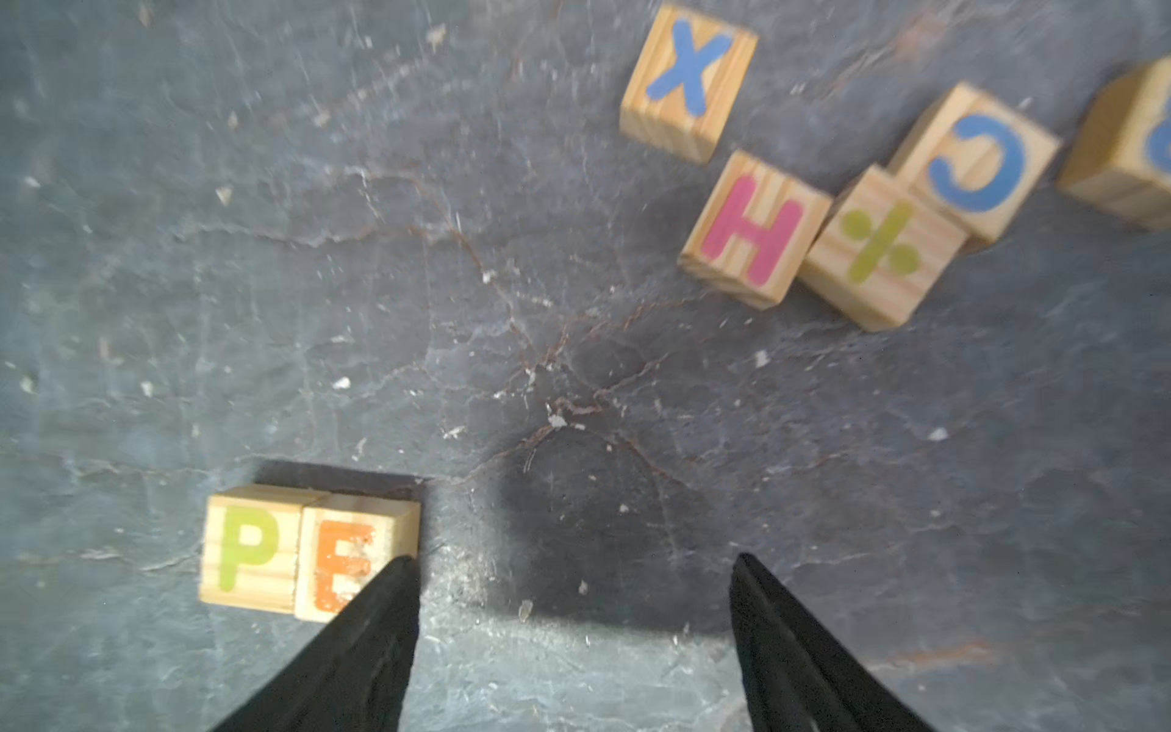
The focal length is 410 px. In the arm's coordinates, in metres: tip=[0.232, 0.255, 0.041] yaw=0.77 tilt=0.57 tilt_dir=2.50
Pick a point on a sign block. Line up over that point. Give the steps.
Sign block: at (884, 250)
Where the gripper would land: (588, 542)
Gap right in the image ≈ 0.081 m
Gap up in the image ≈ 0.079 m
Image right, in the arm's axes = (cos(yaw), sin(yaw)) = (cos(0.77), sin(0.77)) = (0.718, 0.696)
Image up, in the arm's axes = (-sin(yaw), cos(yaw)) = (-0.696, 0.718)
Move = gap right × image right + gap up × image up = 0.081 × (0.718, 0.696) + 0.079 × (-0.696, 0.718) = (0.003, 0.113) m
New position = tip + move = (0.232, 0.255) + (0.003, 0.113) = (0.235, 0.368) m
Length of the move = √(0.003² + 0.113²) = 0.113 m
Lined up to begin with (within 0.02 m)? 0.113 ≥ 0.02, so no
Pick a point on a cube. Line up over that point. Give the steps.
Cube: at (973, 156)
Where the gripper would land: (588, 542)
Gap right in the image ≈ 0.105 m
Gap up in the image ≈ 0.102 m
Image right, in the arm's axes = (cos(yaw), sin(yaw)) = (cos(0.77), sin(0.77)) = (0.718, 0.696)
Image up, in the arm's axes = (-sin(yaw), cos(yaw)) = (-0.696, 0.718)
Move = gap right × image right + gap up × image up = 0.105 × (0.718, 0.696) + 0.102 × (-0.696, 0.718) = (0.004, 0.146) m
New position = tip + move = (0.232, 0.255) + (0.004, 0.146) = (0.236, 0.401) m
Length of the move = √(0.004² + 0.146²) = 0.146 m
Lined up to begin with (within 0.02 m)? 0.146 ≥ 0.02, so no
